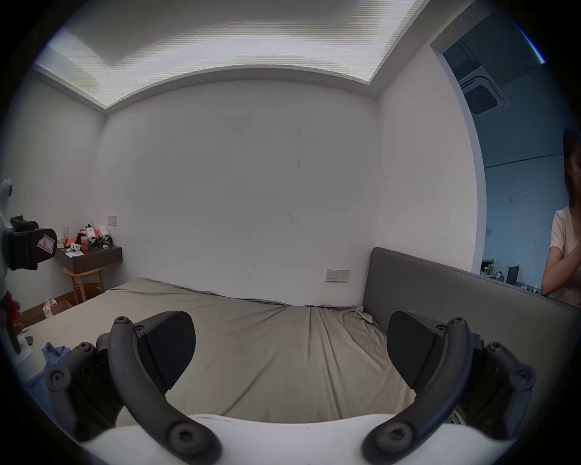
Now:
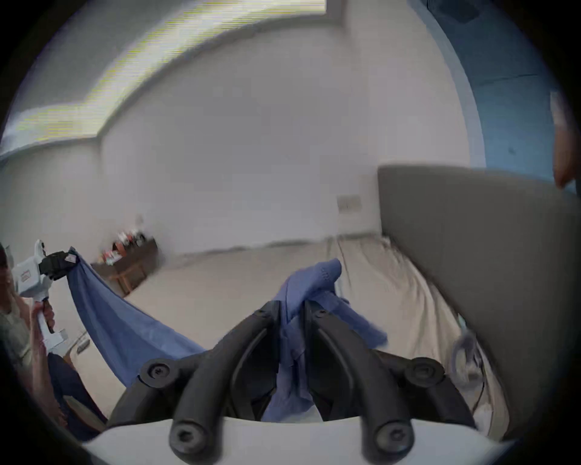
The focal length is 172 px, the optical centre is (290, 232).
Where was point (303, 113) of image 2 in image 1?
[317, 175]
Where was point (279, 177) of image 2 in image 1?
[275, 233]
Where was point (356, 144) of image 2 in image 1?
[358, 219]
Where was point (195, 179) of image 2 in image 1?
[185, 203]
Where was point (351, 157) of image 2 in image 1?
[350, 231]
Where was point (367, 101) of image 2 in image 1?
[378, 179]
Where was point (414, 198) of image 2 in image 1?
[409, 285]
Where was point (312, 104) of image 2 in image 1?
[328, 168]
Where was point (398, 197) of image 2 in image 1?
[391, 280]
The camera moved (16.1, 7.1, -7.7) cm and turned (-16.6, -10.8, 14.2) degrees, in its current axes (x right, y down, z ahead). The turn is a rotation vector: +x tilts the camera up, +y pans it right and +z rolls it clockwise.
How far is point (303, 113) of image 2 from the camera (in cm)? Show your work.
Match in image 1: (317, 175)
Lens distortion: too large to triangulate
Depth ≈ 107.4 cm
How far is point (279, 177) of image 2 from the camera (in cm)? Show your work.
Match in image 1: (275, 233)
Lens distortion: small
With the camera's turn undone = (275, 233) rotated by (16.6, 10.8, -14.2) degrees = (302, 182)
Parallax in x = 302 − 279 = 23 px
Pixels from centre = 302 − 290 = 12 px
Depth = (focal length × move right − pixels from centre × move ahead) / parallax = (172 × 16.1 − 12 × (-7.7)) / 23 = (2769.2 − (-92.4)) / 23 = 2861.6 / 23 = 124.4 cm
